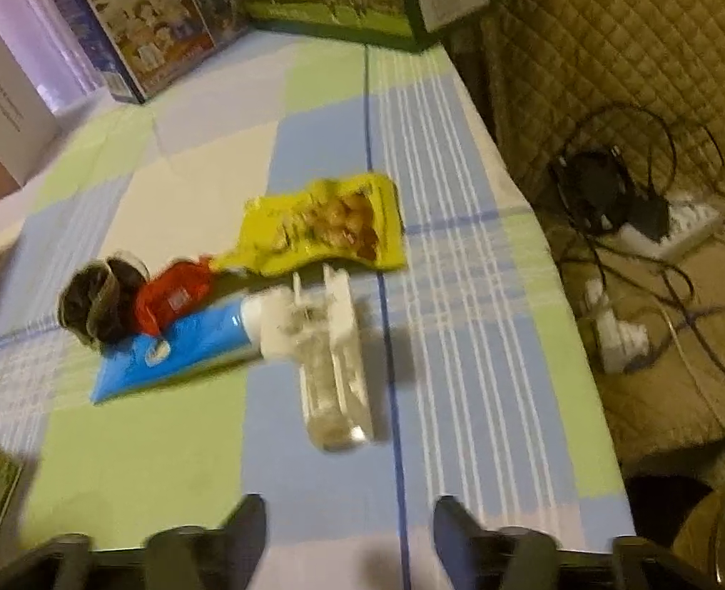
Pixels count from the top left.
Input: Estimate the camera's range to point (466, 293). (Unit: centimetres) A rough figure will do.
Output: 27 centimetres
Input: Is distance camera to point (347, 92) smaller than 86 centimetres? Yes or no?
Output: yes
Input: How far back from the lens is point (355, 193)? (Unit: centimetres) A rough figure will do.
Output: 32 centimetres
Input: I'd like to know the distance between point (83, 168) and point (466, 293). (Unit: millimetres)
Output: 430 millimetres
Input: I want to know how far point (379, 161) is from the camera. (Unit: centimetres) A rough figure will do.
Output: 35 centimetres
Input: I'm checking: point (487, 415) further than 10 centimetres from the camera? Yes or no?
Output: yes
